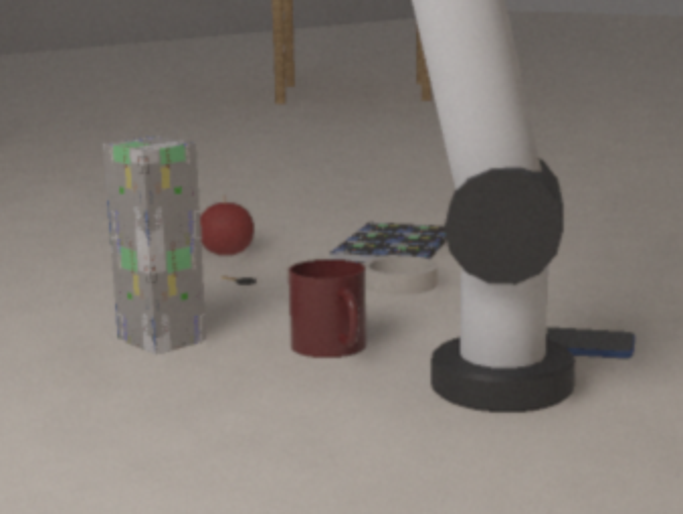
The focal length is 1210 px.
Tell me the distance from the viewpoint to the box at 156,241.
A) 2.08 meters
B) 0.43 meters
C) 1.23 meters
D) 0.73 meters
Answer: C
Tell me the distance from the viewpoint to the surface at 87,298.
A) 0.75 meters
B) 1.47 meters
Answer: B
Tell me the distance from the viewpoint to the mug at 328,308.
A) 1.22 meters
B) 1.88 meters
C) 0.80 meters
D) 0.52 meters
Answer: A
Tell me the distance from the viewpoint to the surface at 118,253.
A) 1.27 meters
B) 0.62 meters
Answer: A
Tell me the distance from the viewpoint to the surface at 384,288.
A) 3.08 meters
B) 1.46 meters
Answer: B
Tell me the distance from the viewpoint to the surface at 502,106.
A) 0.27 meters
B) 1.05 meters
C) 0.42 meters
D) 0.67 meters
Answer: B
